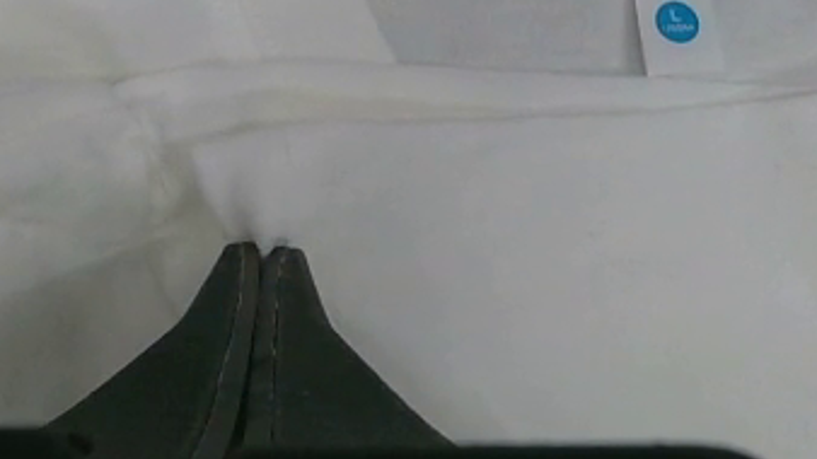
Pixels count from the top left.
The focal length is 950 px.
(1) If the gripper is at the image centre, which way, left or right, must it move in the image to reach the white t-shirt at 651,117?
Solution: right
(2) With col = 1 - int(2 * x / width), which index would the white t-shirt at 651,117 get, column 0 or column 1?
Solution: column 0
